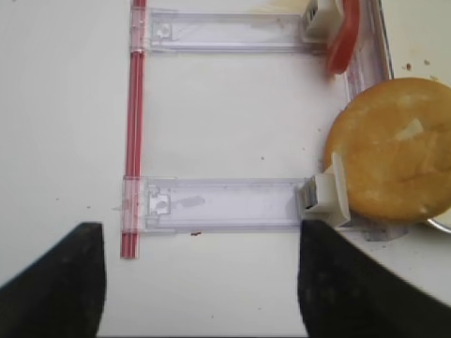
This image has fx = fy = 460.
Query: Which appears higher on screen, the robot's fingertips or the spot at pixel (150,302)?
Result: The robot's fingertips are higher in the image.
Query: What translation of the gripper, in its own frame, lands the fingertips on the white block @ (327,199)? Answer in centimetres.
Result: You'd move 7.7 centimetres to the right, 5.9 centimetres down and 14.1 centimetres forward.
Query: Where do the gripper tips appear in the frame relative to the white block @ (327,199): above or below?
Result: The gripper tips appear below the white block @ (327,199) in the frame.
